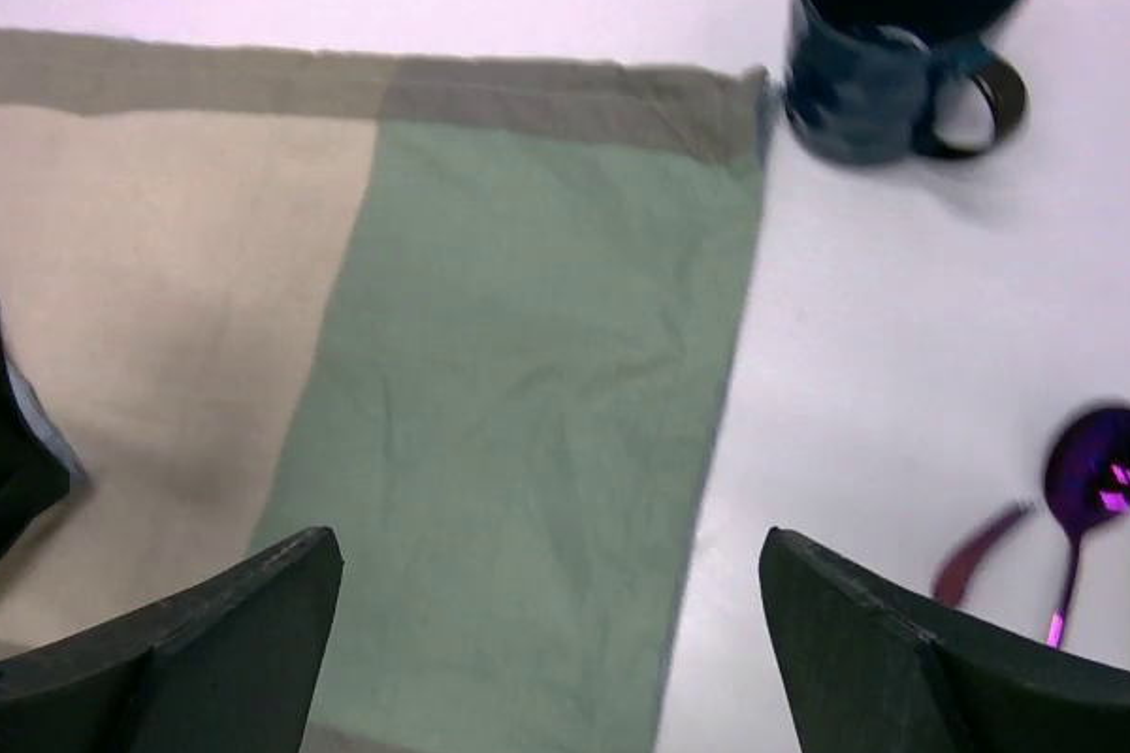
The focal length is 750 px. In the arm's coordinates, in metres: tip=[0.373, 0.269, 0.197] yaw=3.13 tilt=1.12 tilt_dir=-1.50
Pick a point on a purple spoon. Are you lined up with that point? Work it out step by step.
Purple spoon: at (1080, 488)
Spot straight below the gripper: (628, 594)
Error right in the image ≈ 0.183 m
Error up in the image ≈ 0.037 m
Image right, in the arm's axes = (cos(yaw), sin(yaw)) = (cos(3.13), sin(3.13)) = (-1.000, 0.012)
Image up, in the arm's axes = (-sin(yaw), cos(yaw)) = (-0.012, -1.000)
Move = error right * image right + error up * image up = 0.183 * (-1.000, 0.012) + 0.037 * (-0.012, -1.000) = (-0.183, -0.035) m
New position = tip + move = (0.373, 0.269) + (-0.183, -0.035) = (0.190, 0.234) m
Length of the move = sqrt((-0.183)^2 + (-0.035)^2) = 0.186 m
Lined up (within 0.02 m)? 0.186 >= 0.02, so no
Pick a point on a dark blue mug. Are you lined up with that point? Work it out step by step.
Dark blue mug: at (882, 76)
Spot straight below the gripper: (628, 594)
Error right in the image ≈ 0.115 m
Error up in the image ≈ 0.199 m
Image right, in the arm's axes = (cos(yaw), sin(yaw)) = (cos(3.13), sin(3.13)) = (-1.000, 0.012)
Image up, in the arm's axes = (-sin(yaw), cos(yaw)) = (-0.012, -1.000)
Move = error right * image right + error up * image up = 0.115 * (-1.000, 0.012) + 0.199 * (-0.012, -1.000) = (-0.117, -0.198) m
New position = tip + move = (0.373, 0.269) + (-0.117, -0.198) = (0.256, 0.071) m
Length of the move = sqrt((-0.117)^2 + (-0.198)^2) = 0.230 m
Lined up (within 0.02 m)? 0.230 >= 0.02, so no
